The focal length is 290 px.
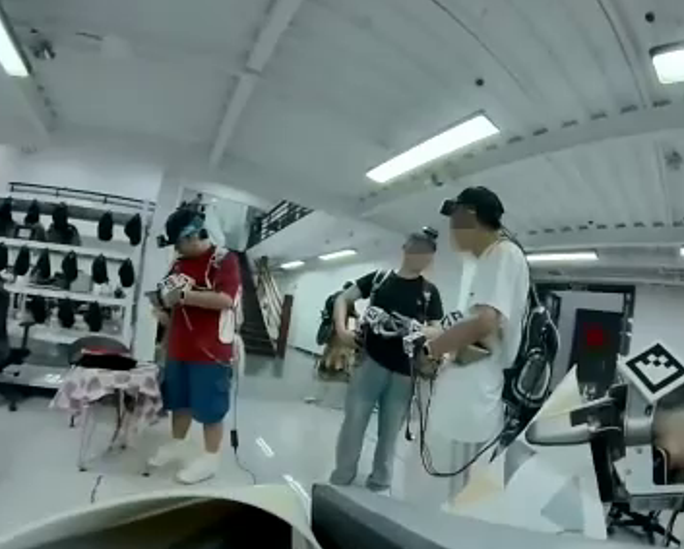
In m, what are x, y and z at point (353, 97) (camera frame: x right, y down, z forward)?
(0.123, -1.447, 2.343)

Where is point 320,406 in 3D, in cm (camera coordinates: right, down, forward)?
(-26.1, 178.5, 370.2)

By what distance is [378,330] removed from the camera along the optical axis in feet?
5.539

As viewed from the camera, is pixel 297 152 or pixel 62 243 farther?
pixel 297 152

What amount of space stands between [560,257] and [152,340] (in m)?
5.141

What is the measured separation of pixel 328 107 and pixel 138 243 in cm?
207.4

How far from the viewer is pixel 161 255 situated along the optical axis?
2955mm

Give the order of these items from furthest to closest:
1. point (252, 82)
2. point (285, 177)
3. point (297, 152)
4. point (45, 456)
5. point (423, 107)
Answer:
point (285, 177) > point (297, 152) > point (423, 107) > point (252, 82) > point (45, 456)

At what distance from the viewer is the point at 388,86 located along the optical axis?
2.164 meters

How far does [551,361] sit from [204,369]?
1.628 m

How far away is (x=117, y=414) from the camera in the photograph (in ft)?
6.093

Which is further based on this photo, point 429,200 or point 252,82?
point 429,200

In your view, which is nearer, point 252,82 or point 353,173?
point 252,82

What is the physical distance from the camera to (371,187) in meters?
3.839

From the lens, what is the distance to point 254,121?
2.721 meters

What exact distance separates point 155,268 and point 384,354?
104.57 inches

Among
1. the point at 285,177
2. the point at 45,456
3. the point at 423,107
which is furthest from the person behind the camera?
the point at 285,177

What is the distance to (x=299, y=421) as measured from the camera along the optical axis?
115.32 inches

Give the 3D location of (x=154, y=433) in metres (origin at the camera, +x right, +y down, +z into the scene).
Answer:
(-1.519, 1.245, 1.829)

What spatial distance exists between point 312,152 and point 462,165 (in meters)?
1.532

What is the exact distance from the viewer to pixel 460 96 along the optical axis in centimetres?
211.5

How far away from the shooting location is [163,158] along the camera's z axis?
3036 millimetres

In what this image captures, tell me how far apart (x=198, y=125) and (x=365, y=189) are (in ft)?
6.955
